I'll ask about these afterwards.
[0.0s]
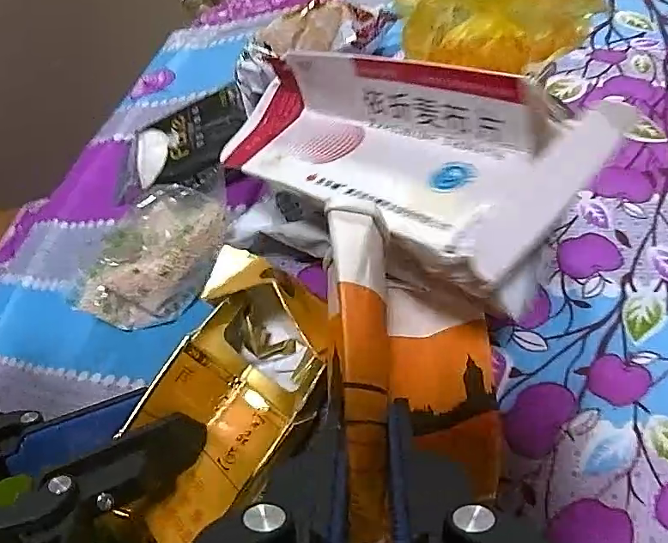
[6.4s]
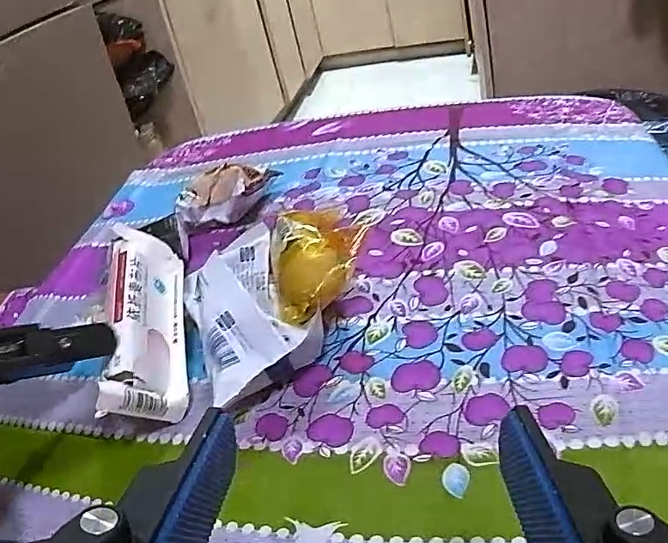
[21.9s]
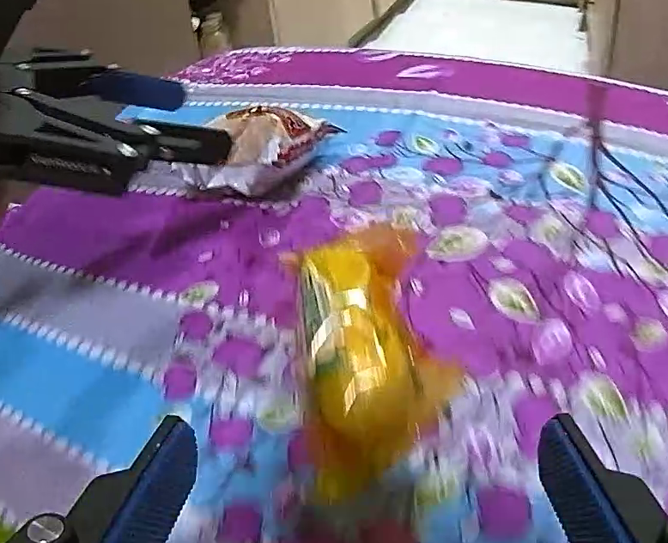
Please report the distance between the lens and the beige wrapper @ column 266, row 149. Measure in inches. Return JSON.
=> {"estimate_in": 10.9}
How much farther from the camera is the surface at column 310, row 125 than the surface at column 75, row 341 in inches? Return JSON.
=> {"estimate_in": 2.2}
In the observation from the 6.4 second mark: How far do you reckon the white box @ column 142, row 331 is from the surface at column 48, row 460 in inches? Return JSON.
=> {"estimate_in": 4.2}
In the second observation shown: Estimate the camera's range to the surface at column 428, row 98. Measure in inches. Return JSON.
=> {"estimate_in": 82.7}
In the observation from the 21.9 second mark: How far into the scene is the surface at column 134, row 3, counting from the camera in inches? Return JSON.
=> {"estimate_in": 28.1}
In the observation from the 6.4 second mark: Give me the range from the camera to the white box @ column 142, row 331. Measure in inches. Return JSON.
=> {"estimate_in": 11.7}
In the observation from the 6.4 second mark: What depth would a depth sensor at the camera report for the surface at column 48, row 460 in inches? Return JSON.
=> {"estimate_in": 11.1}
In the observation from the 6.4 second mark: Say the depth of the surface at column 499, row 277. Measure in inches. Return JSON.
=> {"estimate_in": 12.8}
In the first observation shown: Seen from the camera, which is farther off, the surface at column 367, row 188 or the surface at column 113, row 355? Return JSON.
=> {"estimate": "surface at column 113, row 355"}
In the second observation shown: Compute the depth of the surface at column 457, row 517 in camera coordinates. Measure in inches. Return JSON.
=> {"estimate_in": 8.1}
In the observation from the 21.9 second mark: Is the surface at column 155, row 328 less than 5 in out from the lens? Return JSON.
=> {"estimate": false}
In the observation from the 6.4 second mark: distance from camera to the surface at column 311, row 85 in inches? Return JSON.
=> {"estimate_in": 100.4}
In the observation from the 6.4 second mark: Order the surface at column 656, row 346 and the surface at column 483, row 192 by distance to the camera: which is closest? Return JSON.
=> {"estimate": "surface at column 656, row 346"}
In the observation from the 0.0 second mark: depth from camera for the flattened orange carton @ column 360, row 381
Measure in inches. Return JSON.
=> {"estimate_in": 4.6}
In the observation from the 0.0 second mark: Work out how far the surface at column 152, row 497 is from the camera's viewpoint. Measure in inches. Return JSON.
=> {"estimate_in": 5.3}
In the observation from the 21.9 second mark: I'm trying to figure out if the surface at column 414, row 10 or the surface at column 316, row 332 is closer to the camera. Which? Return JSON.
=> {"estimate": "surface at column 316, row 332"}
